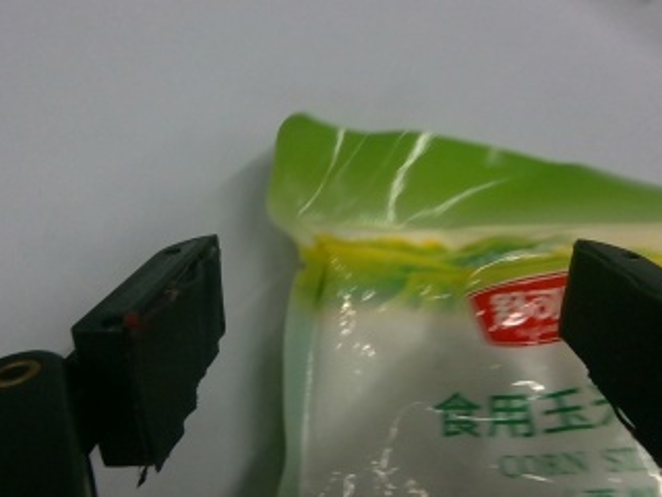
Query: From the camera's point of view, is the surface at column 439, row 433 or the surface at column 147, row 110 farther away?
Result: the surface at column 147, row 110
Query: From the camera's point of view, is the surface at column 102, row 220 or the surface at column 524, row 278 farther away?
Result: the surface at column 102, row 220
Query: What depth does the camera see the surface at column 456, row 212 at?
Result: 11.7 cm
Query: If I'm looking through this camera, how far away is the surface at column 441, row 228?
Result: 11.1 cm
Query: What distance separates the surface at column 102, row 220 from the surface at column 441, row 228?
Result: 9.9 cm
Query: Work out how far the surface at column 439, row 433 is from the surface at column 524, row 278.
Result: 4.2 cm
